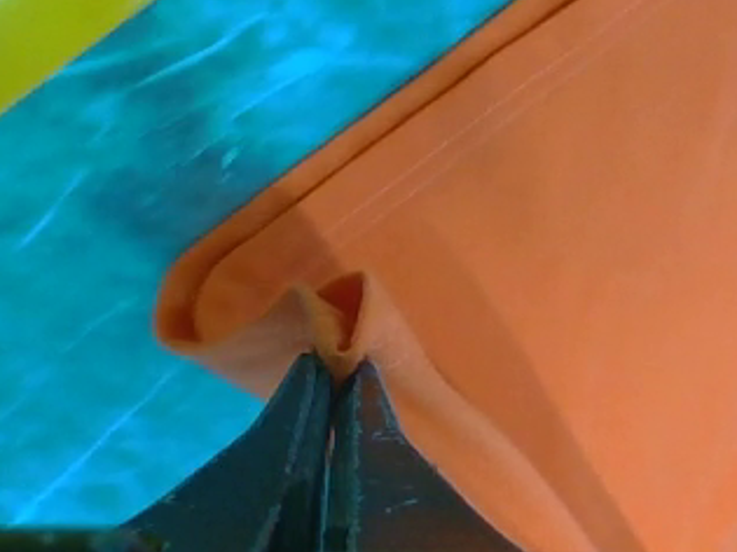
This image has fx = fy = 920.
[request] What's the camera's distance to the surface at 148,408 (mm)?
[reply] approx. 209 millimetres
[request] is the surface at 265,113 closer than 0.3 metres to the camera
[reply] yes
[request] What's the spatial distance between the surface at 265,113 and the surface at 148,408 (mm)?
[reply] approx. 75 millimetres
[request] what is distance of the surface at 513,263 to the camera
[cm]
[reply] approx. 22.6 centimetres
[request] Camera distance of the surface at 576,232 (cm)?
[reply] approx. 22.8 centimetres
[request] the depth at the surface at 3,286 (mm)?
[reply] approx. 179 millimetres
